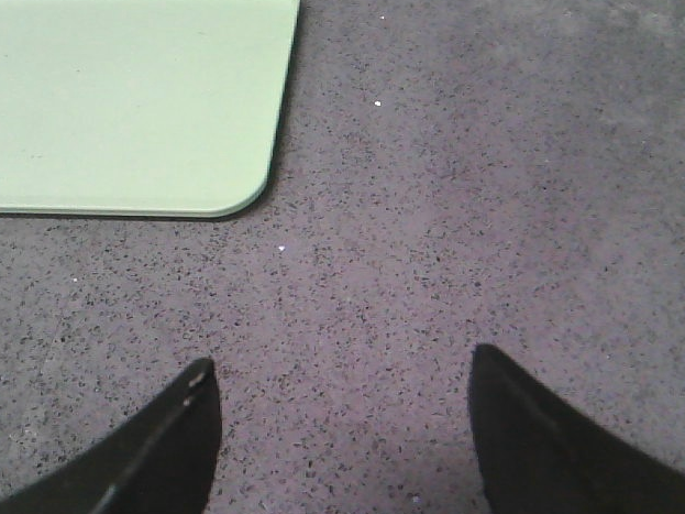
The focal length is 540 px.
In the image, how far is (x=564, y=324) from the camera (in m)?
0.291

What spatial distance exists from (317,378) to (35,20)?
41.9 cm

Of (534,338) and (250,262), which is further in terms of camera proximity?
(250,262)

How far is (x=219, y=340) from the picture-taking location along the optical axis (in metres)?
0.294

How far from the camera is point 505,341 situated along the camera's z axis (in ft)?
0.940

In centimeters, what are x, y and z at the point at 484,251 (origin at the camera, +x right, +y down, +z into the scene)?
(8.3, -0.3, 31.9)

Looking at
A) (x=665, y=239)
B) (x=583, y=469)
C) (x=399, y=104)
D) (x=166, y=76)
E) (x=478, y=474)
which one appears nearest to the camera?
(x=583, y=469)

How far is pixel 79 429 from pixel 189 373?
0.667 ft

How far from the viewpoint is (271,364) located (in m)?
0.285

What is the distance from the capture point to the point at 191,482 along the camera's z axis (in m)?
0.094

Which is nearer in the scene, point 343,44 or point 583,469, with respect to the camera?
point 583,469

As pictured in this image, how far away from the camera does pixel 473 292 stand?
0.304 metres

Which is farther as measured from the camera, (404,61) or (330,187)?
(404,61)

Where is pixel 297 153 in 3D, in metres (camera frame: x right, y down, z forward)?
(-0.031, -0.071, 0.372)

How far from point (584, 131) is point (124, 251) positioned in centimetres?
31.1

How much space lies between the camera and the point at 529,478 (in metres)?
0.085

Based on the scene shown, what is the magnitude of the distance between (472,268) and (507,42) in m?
0.220

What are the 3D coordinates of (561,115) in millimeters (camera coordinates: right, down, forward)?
(153, -100, 381)

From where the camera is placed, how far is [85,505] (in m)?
0.065

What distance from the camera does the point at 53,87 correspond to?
41.6 centimetres

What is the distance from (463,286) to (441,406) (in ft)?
0.232

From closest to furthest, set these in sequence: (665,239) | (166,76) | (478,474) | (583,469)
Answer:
(583,469) < (478,474) < (665,239) < (166,76)

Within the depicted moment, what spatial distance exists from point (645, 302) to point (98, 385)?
0.960ft
